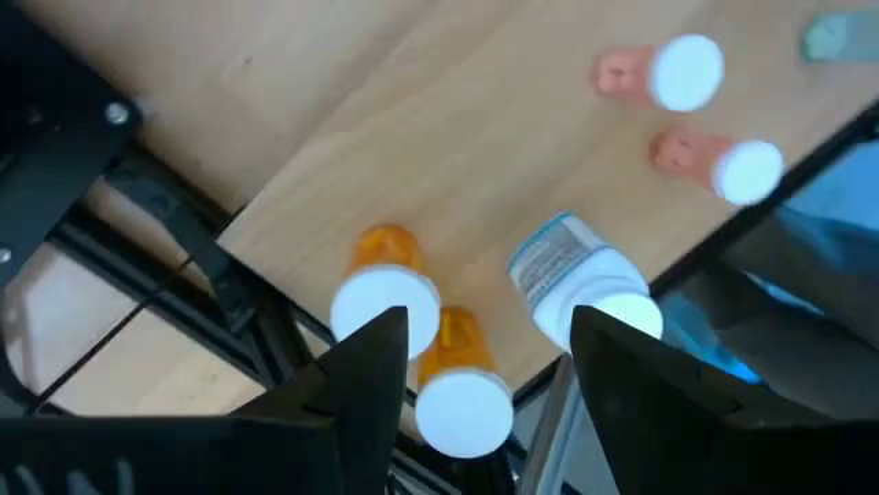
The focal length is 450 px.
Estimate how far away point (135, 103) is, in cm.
22.3
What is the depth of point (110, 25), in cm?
22.5
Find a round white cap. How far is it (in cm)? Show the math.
Position in the image: (688, 61)
Endpoints: (686, 35), (686, 110)
Apparent size = 110 - 35 = 75 px
Actual size ≈ 2.6 cm
Depth = focal length · actual size / apparent size = 450 · 2.6 / 75 = 15.6 cm
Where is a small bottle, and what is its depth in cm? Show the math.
Position in the image: (569, 270)
Endpoints: (537, 324), (629, 262)
Apparent size = √((629 - 537)² + (324 - 262)²) = 111 px
Actual size ≈ 4.8 cm
Depth = focal length · actual size / apparent size = 450 · 4.8 / 111 = 19.5 cm
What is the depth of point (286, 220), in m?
0.23
